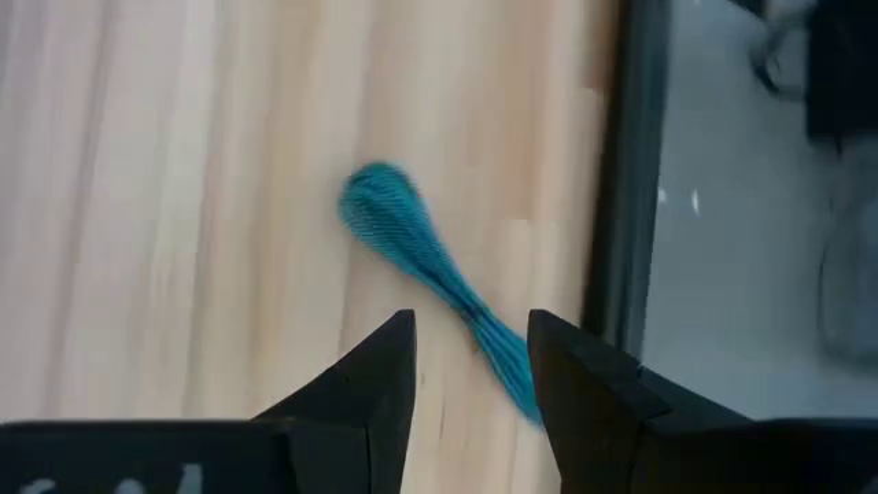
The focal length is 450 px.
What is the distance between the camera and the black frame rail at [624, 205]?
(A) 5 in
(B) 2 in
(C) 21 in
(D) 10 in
D
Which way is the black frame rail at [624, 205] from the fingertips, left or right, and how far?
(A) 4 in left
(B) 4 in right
B
